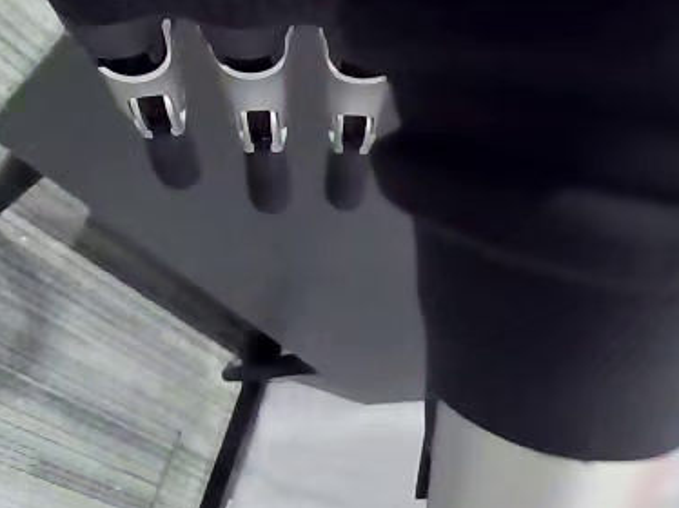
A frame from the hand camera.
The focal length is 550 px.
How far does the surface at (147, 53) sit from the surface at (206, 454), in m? 0.698 m.
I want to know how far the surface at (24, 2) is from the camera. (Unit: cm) 68.3 cm.
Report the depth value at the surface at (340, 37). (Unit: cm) 6.5 cm.
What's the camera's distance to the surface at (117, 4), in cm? 7.8 cm.
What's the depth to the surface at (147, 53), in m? 0.123 m.
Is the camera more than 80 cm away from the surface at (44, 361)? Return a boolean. False
